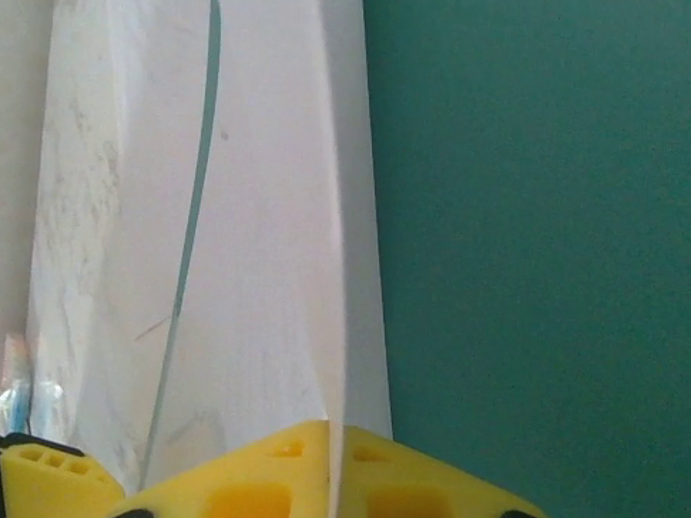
> Report the depth value at pixel (473, 487).
A: 0.032 metres
B: 0.007 metres
C: 0.071 metres
D: 0.015 metres
C
> Which is closer to the camera if you compare the teal cover near (554, 175) and the white sheet near (284, 175)?
A: the white sheet
B: the teal cover
B
> depth of pixel (527, 394)
A: 0.103 metres
B: 0.216 metres
C: 0.049 metres
A
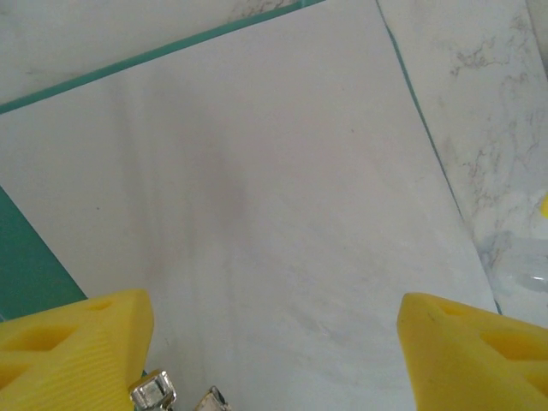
> Report the depth value at the sheet near (257, 188).
A: 0.145 metres
B: 0.083 metres
A
> Which is closer to the camera if you compare pixel (293, 309) and pixel (101, 268)?
A: pixel (293, 309)
B: pixel (101, 268)
B
> depth of pixel (448, 192)
A: 0.130 metres
B: 0.234 metres
B
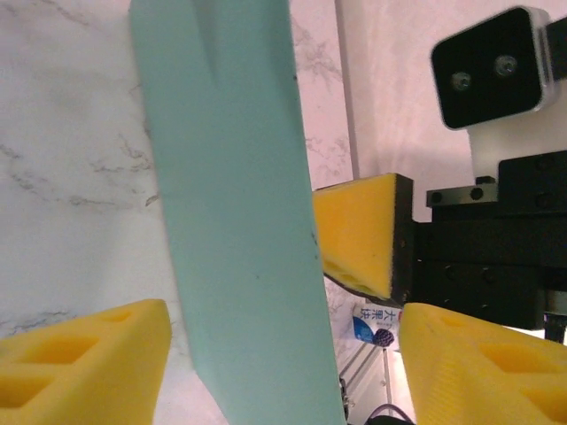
> Report the depth value at pixel (431, 119).
A: 0.245 metres
B: 0.598 metres
C: 0.383 metres
B
> Which is closer to the camera if you compare pixel (458, 89) and pixel (148, 217)?
A: pixel (458, 89)
B: pixel (148, 217)
A
> depth of pixel (19, 23)
A: 0.371 metres
B: 0.210 metres
B
